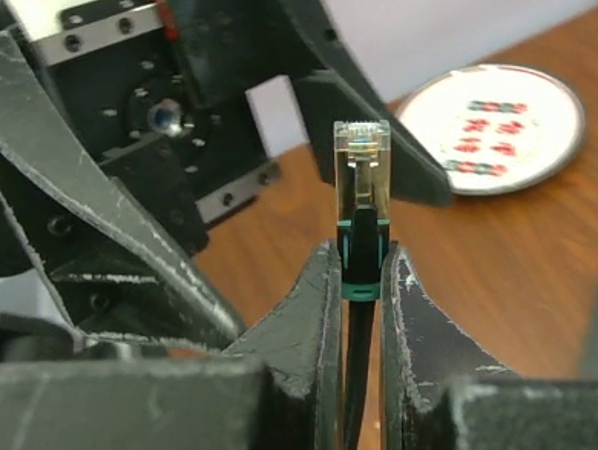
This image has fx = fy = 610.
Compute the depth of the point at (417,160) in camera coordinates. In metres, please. 0.216 metres.
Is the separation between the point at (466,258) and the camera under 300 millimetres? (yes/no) No.
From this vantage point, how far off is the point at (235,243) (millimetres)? 645 millimetres.
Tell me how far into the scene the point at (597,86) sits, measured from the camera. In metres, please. 0.617 metres.
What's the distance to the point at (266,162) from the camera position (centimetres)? 27.0 centimetres.
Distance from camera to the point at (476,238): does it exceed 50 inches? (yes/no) No.
